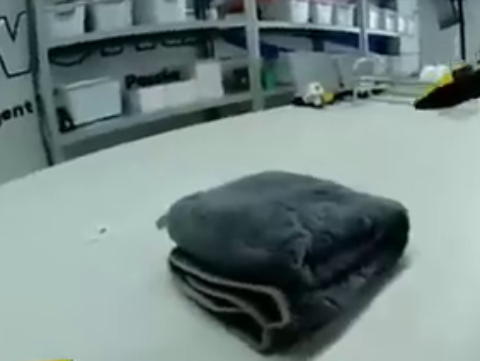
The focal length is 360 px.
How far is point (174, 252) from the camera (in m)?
0.340
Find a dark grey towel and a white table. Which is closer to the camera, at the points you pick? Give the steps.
Dark grey towel: at (288, 254), depth ≈ 23.7 cm
White table: at (77, 261), depth ≈ 38.1 cm
Compare the depths: 23.7 < 38.1
Closer: dark grey towel
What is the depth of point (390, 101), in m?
1.431
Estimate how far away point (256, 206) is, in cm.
30.3
